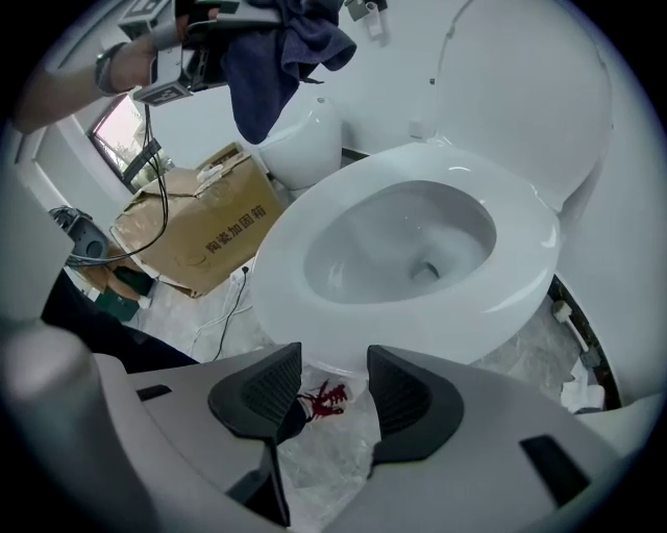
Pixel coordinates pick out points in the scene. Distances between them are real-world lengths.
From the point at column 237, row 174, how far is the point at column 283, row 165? Looks like 55.0 cm.
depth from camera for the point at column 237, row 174 Roughly 54.0 cm from the viewpoint.
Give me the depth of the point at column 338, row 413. 32.9 cm.
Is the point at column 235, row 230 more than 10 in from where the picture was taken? Yes
